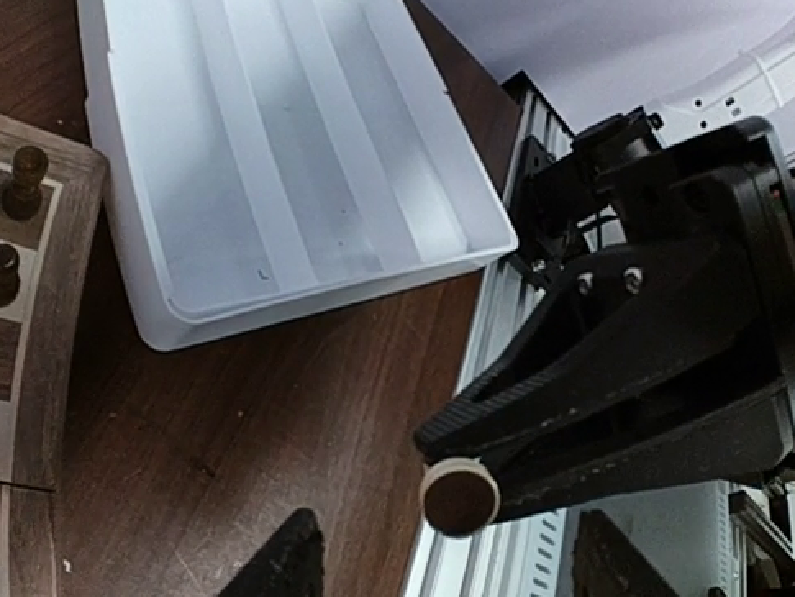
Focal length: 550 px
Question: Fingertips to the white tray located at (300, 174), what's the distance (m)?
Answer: 0.268

